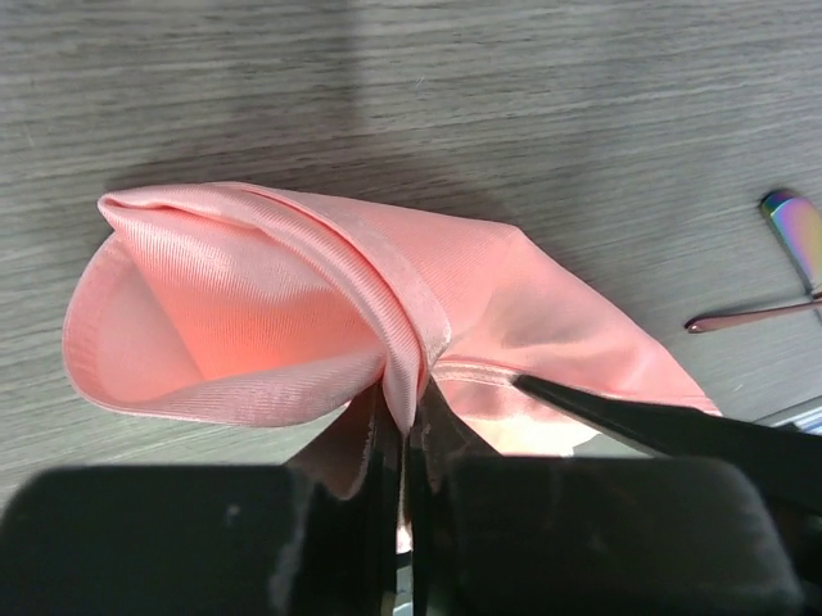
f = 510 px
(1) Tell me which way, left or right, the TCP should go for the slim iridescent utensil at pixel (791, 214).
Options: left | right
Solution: right
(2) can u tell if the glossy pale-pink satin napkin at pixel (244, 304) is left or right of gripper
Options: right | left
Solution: left
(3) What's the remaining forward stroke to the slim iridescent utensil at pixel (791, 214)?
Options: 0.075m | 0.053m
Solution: 0.075m
